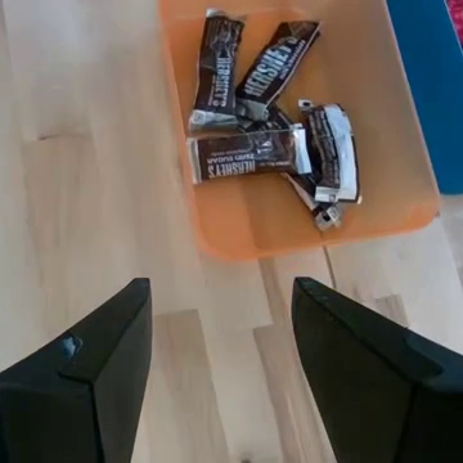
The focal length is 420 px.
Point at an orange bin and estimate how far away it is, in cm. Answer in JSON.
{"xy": [254, 223], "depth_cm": 26.8}
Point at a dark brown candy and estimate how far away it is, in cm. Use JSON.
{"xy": [265, 152], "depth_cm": 25.4}
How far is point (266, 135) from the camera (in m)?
0.26
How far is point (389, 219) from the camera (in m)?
0.24
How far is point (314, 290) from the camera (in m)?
0.10
